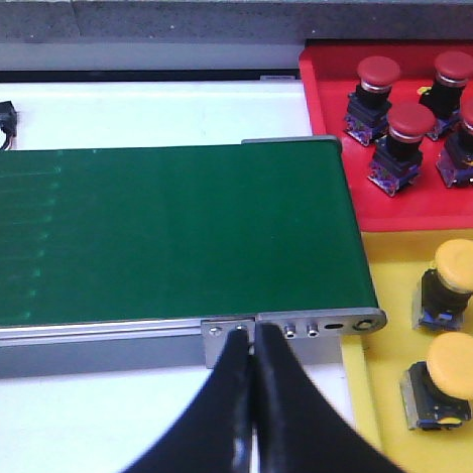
If the camera were level and pointing due south, would the red-capped button at (379, 71) be toward the west or east?
west
If only the right half of the picture were blacked out, would the red-capped button at (379, 71) be mostly blacked out too?
yes
If someone said the yellow button at (462, 368) is nearer the camera than the red-capped button at (379, 71), would they be wrong or right?
right
